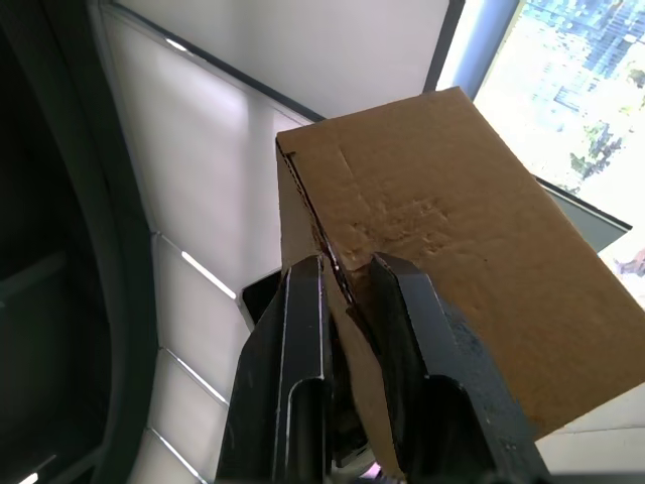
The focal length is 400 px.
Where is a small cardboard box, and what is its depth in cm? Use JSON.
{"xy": [413, 180], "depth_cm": 12.1}
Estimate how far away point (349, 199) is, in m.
0.12
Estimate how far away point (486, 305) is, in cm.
10.1
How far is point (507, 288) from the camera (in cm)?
10.4
